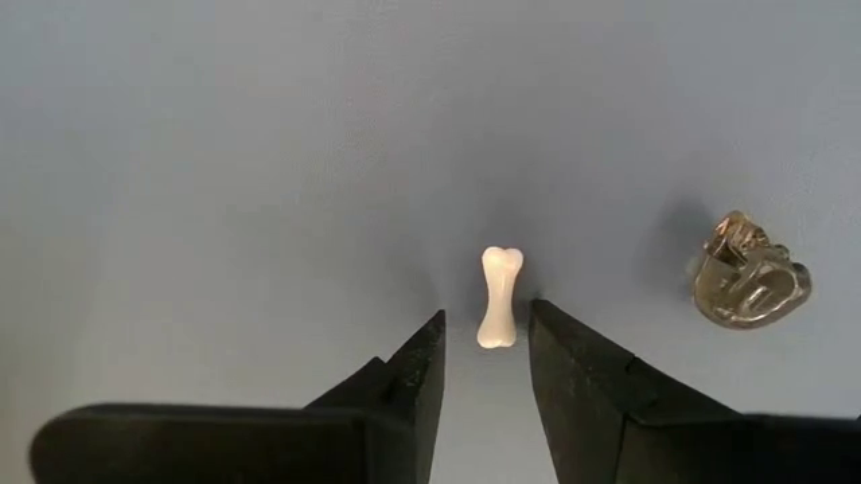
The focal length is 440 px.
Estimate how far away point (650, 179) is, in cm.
10.0
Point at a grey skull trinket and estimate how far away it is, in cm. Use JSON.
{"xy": [750, 273], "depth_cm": 9.0}
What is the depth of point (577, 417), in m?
0.074
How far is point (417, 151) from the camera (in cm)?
9.9
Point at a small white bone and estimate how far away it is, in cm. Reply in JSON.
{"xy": [497, 296], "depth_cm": 10.4}
